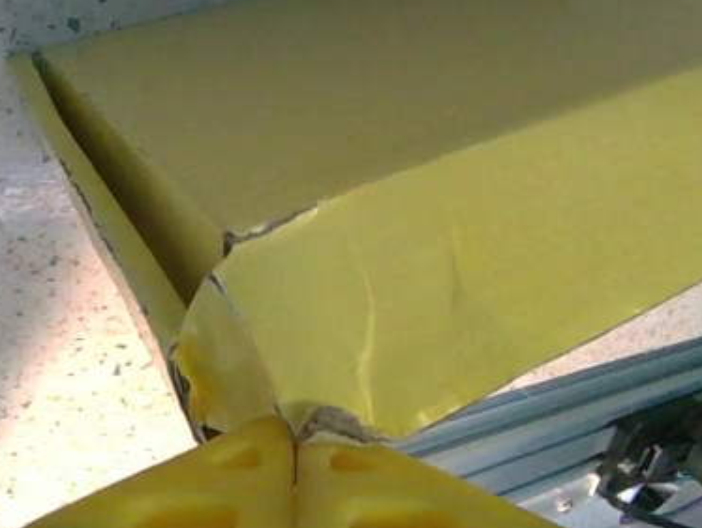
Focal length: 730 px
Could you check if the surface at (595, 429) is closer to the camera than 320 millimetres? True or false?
false

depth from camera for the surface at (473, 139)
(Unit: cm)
Estimated at 11.1 centimetres.

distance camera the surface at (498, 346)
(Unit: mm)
114 millimetres.

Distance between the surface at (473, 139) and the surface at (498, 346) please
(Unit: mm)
About 31 millimetres, straight-line.

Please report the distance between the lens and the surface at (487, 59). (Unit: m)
Estimated at 0.143 metres.

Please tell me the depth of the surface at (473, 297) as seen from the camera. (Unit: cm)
The depth is 11.2 centimetres.

